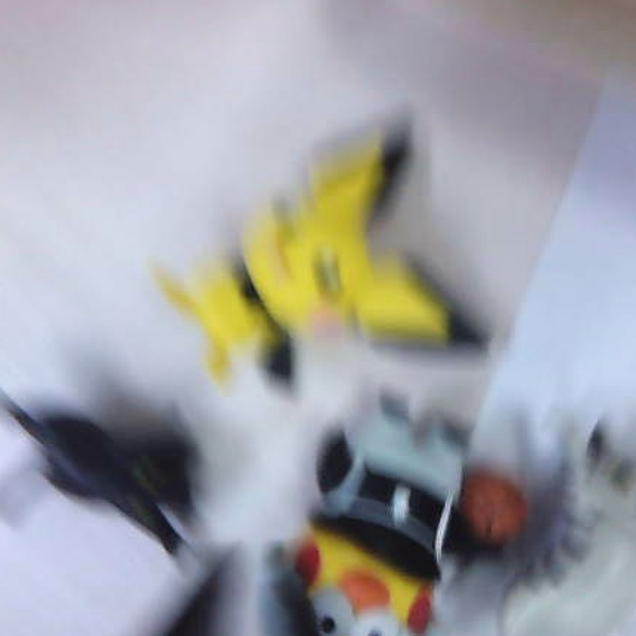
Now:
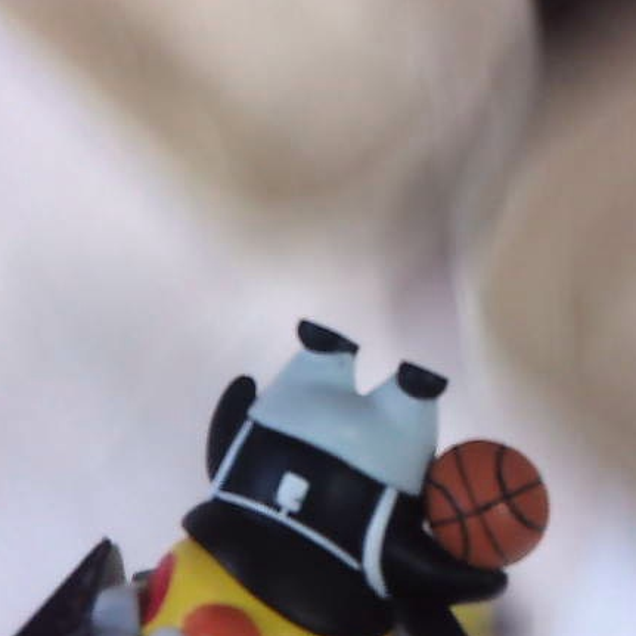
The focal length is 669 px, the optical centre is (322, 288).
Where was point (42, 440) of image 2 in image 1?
out of view
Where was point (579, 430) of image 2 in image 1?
[539, 32]
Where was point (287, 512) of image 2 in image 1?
moved
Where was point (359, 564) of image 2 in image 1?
moved
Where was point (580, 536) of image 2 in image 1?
[549, 150]
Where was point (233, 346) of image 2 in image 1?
[140, 33]
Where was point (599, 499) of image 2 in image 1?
[568, 105]
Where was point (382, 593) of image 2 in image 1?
on the gripper
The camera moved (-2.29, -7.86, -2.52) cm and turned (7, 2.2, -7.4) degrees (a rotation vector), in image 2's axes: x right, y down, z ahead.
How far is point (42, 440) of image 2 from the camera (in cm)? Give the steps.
In image 1: out of view, so can't triangulate
Depth ≈ 24.0 cm
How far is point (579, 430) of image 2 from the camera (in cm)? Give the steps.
In image 1: (539, 32)
Lens distortion: small
With the camera's turn undone = (539, 32) rotated by (-7, -2.2, 7.4) degrees = (528, 151)
Parallax in y = 151 - 430 = -279 px
Pixels from centre = 151 - 288 = -137 px
Depth = (focal length × move down - pixels from centre × move ahead) / parallax = (669 × (-7.86) - (-137) × (-2.52)) / (-279) = (-5258.34 - 345.24) / (-279) = -5603.58 / (-279) = 20.1 cm
